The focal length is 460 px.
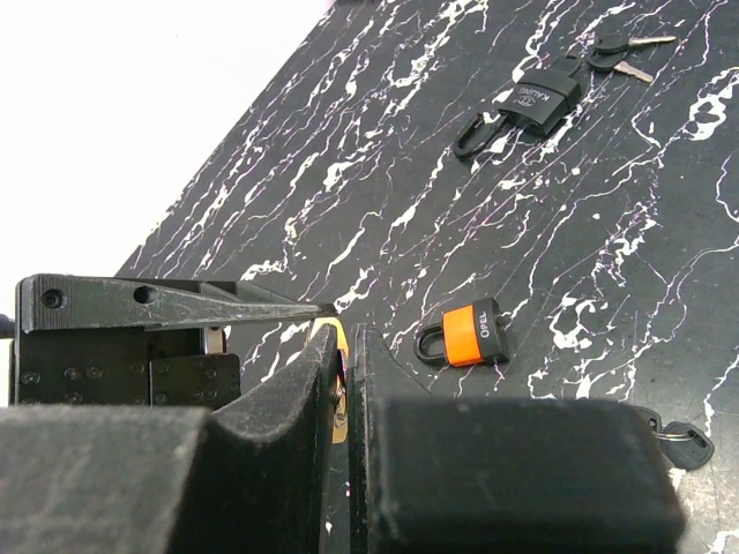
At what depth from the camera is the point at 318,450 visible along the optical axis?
0.286ft

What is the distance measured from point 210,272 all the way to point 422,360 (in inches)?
12.31

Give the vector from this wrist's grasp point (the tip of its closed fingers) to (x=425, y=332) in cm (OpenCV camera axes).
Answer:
(5.3, 2.5, 22.0)

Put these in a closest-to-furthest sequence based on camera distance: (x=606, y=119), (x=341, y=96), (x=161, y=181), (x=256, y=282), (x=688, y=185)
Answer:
(x=688, y=185), (x=606, y=119), (x=256, y=282), (x=341, y=96), (x=161, y=181)

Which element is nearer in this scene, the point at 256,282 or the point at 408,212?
the point at 408,212

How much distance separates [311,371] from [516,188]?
0.346 m

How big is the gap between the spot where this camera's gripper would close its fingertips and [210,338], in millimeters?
126

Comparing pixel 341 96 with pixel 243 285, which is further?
pixel 341 96

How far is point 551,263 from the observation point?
35.2 centimetres

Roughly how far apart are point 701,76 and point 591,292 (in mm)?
204

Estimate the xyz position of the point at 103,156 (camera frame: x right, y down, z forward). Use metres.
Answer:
(-0.363, -0.170, 0.611)

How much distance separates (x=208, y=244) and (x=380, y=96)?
0.932ft

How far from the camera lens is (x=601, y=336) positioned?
312mm

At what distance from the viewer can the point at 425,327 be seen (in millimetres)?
370

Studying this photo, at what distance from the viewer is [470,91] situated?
477 mm

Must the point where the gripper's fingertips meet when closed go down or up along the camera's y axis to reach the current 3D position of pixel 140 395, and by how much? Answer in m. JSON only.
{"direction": "down", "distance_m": 0.036}

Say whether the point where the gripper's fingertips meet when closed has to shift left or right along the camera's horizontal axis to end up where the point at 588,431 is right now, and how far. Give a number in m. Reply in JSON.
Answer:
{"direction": "right", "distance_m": 0.024}

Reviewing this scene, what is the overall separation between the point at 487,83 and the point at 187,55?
1.381ft

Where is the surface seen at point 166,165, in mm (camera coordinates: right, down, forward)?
(-301, -171, 668)

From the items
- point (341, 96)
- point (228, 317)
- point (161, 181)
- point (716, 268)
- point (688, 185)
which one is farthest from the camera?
point (161, 181)

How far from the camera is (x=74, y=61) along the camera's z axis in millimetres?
549

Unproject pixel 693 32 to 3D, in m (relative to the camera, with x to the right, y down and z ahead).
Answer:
(0.274, -0.210, 0.381)

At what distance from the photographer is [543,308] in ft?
1.115

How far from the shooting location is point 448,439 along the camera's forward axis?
33 millimetres

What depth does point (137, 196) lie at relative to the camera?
26.04 inches

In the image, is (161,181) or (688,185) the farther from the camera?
(161,181)

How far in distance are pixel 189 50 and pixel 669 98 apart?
1.912ft
